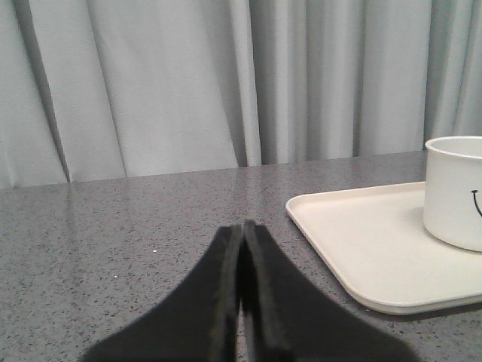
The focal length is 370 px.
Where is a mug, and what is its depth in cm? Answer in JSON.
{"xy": [455, 188], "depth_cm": 31.5}
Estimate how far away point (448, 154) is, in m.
0.31
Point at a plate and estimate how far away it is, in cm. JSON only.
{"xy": [354, 234], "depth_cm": 37.0}
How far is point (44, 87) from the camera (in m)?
0.57
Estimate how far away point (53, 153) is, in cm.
58.6
